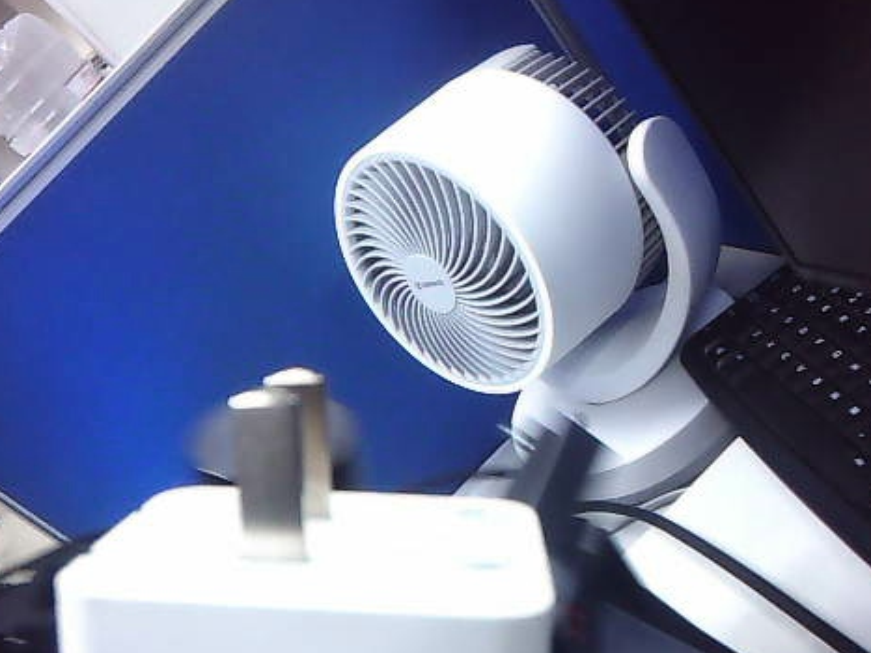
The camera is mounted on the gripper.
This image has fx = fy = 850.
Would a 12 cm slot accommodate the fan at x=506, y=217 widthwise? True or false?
false
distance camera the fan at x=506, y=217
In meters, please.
It's about 0.47 m away.
